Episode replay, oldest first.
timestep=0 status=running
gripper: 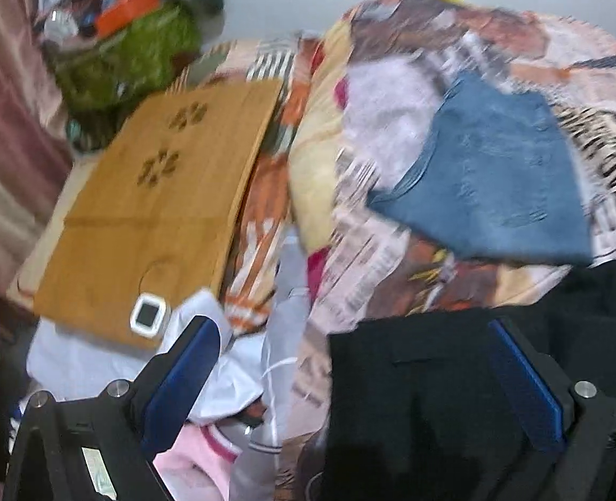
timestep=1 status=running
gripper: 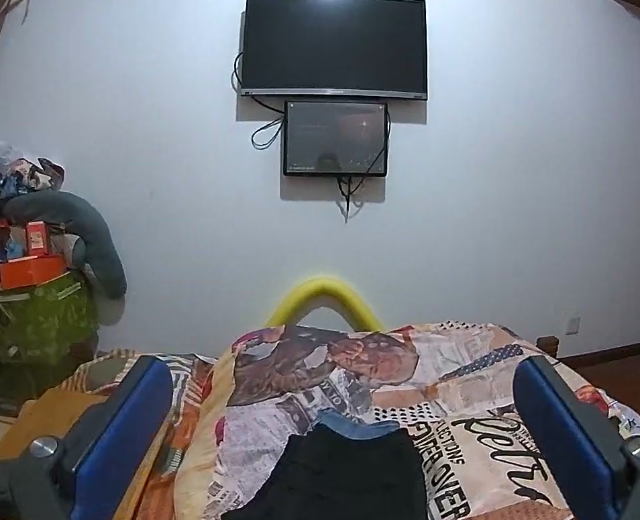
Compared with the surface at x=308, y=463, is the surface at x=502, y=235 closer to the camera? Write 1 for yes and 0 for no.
0
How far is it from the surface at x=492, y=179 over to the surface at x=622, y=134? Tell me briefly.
That's roughly 0.839 m.
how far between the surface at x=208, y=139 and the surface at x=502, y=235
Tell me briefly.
Looks like 1.297 m.
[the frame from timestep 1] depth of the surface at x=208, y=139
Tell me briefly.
Around 1.547 m.
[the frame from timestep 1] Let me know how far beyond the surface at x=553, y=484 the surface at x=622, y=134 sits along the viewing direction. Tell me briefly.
Depth difference is 1.140 m.
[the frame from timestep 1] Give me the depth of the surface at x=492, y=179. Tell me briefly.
Looks like 1.619 m.
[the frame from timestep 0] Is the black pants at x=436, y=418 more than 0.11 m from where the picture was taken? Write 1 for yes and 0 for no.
1
